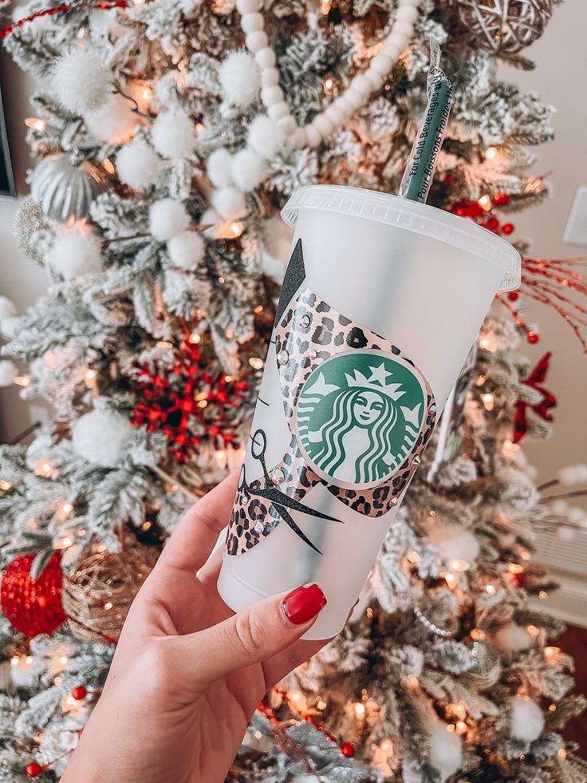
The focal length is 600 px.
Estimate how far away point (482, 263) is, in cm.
26.5
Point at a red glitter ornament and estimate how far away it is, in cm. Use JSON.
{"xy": [187, 401], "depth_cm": 50.9}
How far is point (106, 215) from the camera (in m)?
0.461
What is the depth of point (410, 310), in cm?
25.8
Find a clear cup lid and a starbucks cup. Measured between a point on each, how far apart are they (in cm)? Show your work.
Clear cup lid: at (411, 221), depth ~ 25.0 cm
Starbucks cup: at (352, 386), depth ~ 26.2 cm
Gap across the image ~ 7.3 cm
Depth gap = 26.2 - 25.0 = 1.2 cm
Straight-line distance = sqrt(gap across the image**2 + depth gap**2) = sqrt(7.3**2 + 1.2**2) = 7.4 cm
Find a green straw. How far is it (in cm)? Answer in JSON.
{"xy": [428, 132], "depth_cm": 25.9}
